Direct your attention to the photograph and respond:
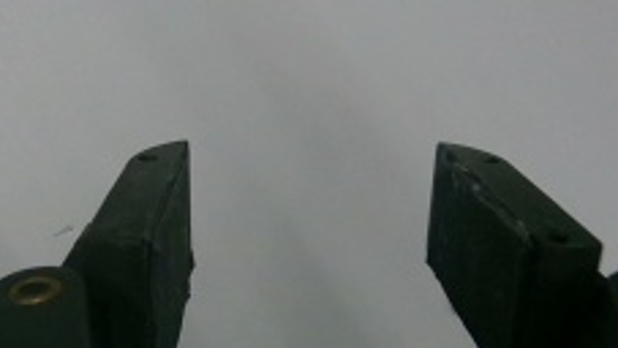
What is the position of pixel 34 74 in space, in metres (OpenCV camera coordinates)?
(-0.089, -0.032, 0.185)

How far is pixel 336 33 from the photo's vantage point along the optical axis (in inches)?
8.43

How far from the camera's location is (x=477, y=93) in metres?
0.22

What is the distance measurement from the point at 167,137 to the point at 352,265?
0.07 meters

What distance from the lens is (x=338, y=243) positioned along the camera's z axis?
194 millimetres

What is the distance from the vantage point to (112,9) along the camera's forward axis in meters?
0.20

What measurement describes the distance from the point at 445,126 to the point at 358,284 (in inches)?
2.58

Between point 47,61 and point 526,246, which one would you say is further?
point 47,61

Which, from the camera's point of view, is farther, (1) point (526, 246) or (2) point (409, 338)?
(2) point (409, 338)

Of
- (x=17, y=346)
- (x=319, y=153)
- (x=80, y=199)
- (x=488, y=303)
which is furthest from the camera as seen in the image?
(x=319, y=153)

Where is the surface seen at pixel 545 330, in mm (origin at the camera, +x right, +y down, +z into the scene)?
(29, 19, 77)

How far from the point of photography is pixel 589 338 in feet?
0.24

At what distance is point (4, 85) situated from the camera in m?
0.18

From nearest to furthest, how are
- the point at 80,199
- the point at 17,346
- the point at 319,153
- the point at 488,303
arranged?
the point at 17,346 < the point at 488,303 < the point at 80,199 < the point at 319,153

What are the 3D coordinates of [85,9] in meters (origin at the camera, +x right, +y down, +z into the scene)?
(-0.076, -0.056, 0.194)

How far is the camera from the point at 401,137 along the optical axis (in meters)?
0.21

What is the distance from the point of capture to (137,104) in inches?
7.49

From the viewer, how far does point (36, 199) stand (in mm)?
175

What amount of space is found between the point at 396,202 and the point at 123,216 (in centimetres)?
13.8

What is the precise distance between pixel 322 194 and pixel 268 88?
0.04 m

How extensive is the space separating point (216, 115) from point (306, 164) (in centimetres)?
3.4

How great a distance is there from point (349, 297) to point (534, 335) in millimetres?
116

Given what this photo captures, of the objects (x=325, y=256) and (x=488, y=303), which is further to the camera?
(x=325, y=256)
